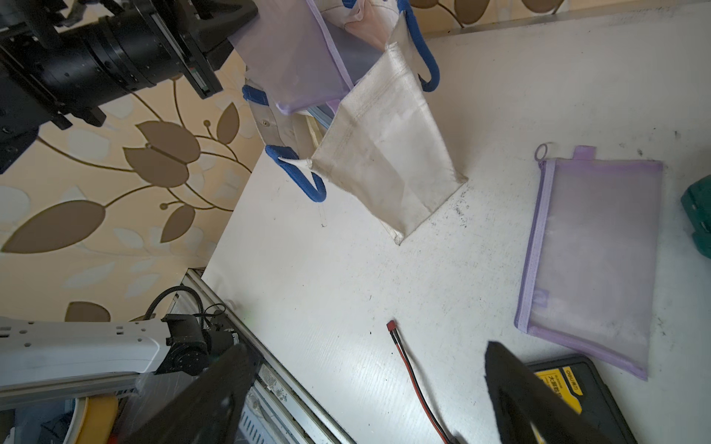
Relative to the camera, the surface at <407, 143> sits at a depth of 32.4 centimetres.
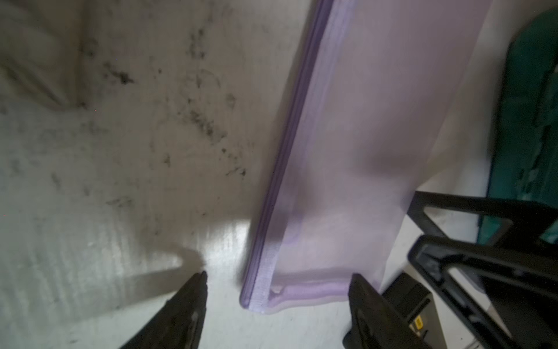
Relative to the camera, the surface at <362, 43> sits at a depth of 9.4 centimetres.
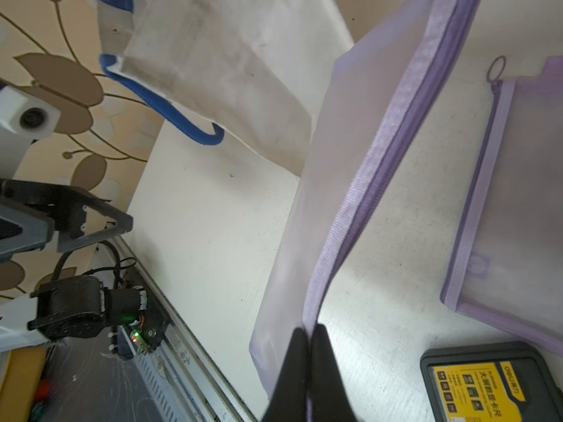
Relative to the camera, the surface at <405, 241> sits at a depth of 25.0 centimetres.
